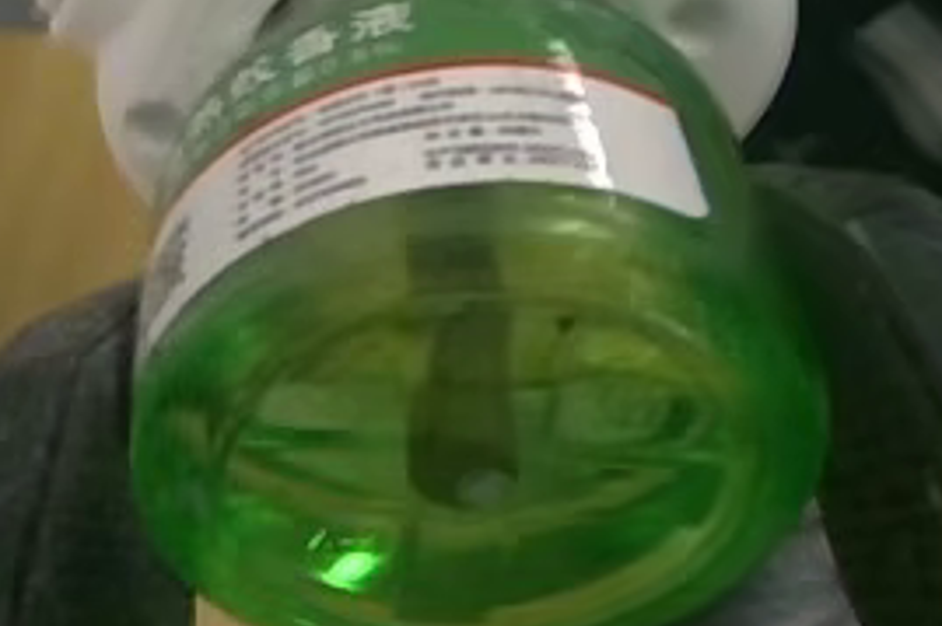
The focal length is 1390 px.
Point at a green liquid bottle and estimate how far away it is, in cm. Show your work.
Position in the image: (400, 470)
Opposite edges: (145, 319), (796, 319)
Apparent span = 796 - 145 = 651 px
Real span ≈ 3.8 cm
Depth = focal length · real span / apparent span = 1390 · 3.8 / 651 = 8.1 cm
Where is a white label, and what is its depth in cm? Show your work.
Position in the image: (439, 127)
Opposite edges: (162, 236), (673, 115)
Apparent span = √((673 - 162)² + (236 - 115)²) = 525 px
Real span ≈ 3.3 cm
Depth = focal length · real span / apparent span = 1390 · 3.3 / 525 = 8.7 cm
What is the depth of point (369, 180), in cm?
7.9
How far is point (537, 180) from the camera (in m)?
0.08
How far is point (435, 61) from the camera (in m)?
0.09
